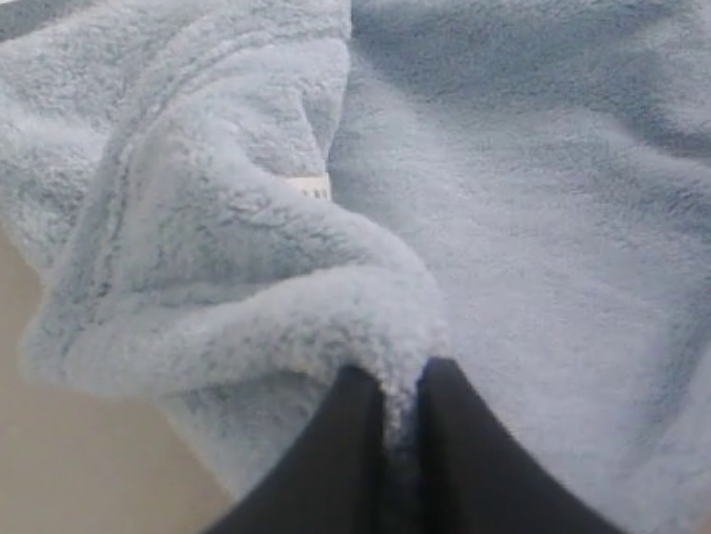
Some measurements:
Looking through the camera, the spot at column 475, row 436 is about 9.1cm away.
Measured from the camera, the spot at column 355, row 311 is 12.6cm away.
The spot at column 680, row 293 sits 21.8cm from the camera.
